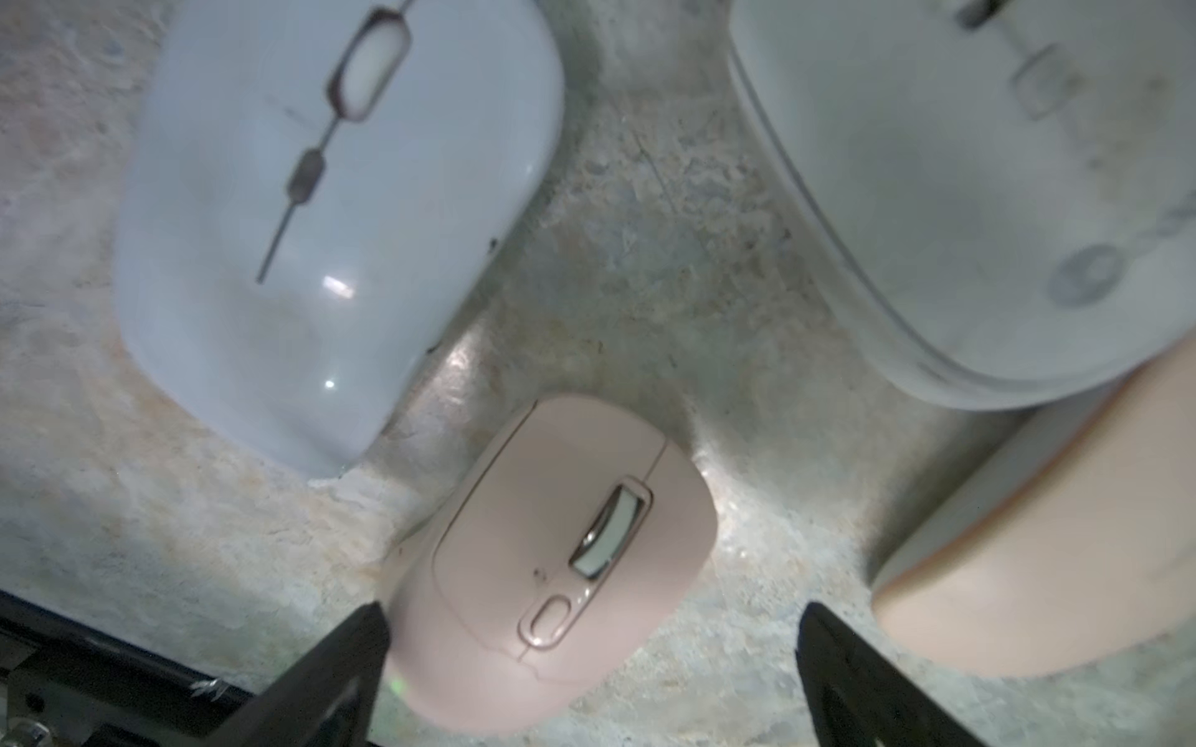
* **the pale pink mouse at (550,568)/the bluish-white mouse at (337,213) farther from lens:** pale pink mouse
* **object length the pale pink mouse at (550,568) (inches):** 3.4
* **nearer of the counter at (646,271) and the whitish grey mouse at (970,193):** whitish grey mouse
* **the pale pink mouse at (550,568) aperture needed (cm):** 5.4
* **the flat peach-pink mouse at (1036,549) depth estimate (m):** 0.094
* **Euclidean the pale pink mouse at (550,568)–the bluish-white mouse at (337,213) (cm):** 7.4
